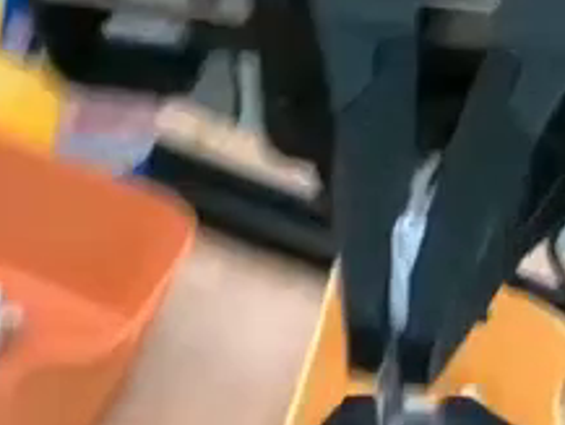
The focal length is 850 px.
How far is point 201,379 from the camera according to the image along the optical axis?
0.45 metres

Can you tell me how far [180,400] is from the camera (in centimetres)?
42.8

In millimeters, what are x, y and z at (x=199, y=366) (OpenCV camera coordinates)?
(-45, 84, 455)

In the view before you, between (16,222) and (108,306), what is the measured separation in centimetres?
6.5

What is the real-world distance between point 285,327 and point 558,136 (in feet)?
1.23

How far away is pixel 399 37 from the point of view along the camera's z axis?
130 mm

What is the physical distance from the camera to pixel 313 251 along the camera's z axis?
0.57 m

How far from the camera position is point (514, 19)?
129 mm

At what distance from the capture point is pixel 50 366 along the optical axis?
327mm

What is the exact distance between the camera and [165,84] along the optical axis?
19.2cm

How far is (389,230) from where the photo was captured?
4.31 inches

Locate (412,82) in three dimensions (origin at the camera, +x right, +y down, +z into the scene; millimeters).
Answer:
(19, -19, 124)

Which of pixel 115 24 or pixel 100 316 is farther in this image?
pixel 100 316

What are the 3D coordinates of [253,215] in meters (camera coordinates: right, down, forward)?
(-0.019, 0.003, 0.580)

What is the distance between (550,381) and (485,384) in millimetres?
40

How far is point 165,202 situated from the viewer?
43.5cm

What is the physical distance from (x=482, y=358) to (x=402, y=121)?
1.254ft
